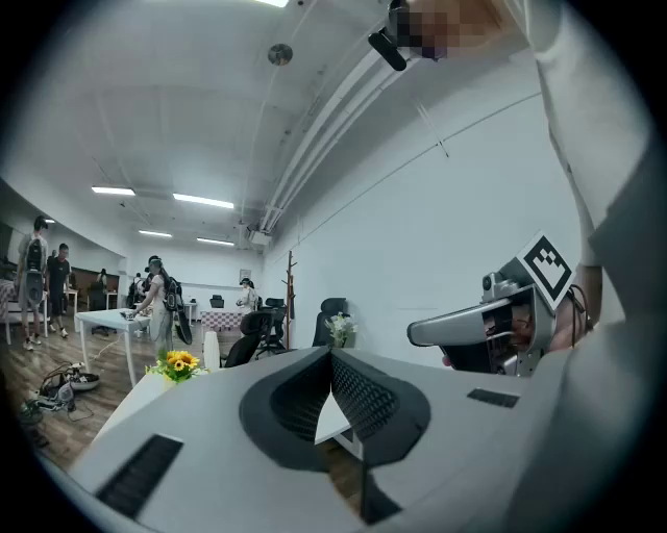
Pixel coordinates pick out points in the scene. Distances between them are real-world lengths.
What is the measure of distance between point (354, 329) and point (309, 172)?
1959 mm

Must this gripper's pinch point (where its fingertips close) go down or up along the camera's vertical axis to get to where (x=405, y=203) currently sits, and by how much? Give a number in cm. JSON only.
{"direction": "up", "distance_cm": 52.4}

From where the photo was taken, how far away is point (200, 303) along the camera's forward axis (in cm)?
475.0

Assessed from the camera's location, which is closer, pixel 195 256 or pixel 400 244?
pixel 400 244

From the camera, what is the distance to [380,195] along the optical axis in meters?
1.292

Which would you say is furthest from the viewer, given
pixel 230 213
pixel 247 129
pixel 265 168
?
pixel 230 213

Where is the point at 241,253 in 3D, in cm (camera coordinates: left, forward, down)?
(374.5, 578.4, -49.1)

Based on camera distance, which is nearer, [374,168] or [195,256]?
[374,168]

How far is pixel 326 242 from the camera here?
1982 millimetres

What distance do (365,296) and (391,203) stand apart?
81.6 centimetres

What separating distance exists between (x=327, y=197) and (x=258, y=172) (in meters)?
1.868

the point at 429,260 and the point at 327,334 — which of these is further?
the point at 327,334

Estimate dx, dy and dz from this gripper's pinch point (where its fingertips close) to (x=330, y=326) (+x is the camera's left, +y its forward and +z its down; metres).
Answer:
(0.025, 0.790, 0.312)

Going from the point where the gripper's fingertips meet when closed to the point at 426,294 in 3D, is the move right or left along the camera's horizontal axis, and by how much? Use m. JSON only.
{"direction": "right", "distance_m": 0.575}

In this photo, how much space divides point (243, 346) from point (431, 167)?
1651mm

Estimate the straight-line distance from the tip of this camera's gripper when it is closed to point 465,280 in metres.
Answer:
0.925

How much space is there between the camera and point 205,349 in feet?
1.746

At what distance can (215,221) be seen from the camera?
4.383m

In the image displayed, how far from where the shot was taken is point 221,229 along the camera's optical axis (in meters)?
4.918

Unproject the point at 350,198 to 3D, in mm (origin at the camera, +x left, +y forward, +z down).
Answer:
(-189, 1662, -755)

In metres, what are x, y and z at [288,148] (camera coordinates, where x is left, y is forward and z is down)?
(0.771, 2.223, -1.988)

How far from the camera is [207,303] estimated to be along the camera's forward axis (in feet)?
16.176

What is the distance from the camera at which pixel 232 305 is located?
17.677ft

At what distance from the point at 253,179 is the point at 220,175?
0.778 m

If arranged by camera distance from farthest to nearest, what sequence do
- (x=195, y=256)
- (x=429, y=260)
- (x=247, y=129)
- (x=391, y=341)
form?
(x=195, y=256) → (x=247, y=129) → (x=391, y=341) → (x=429, y=260)

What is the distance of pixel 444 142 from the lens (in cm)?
79.3

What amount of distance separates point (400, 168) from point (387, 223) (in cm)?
49.5
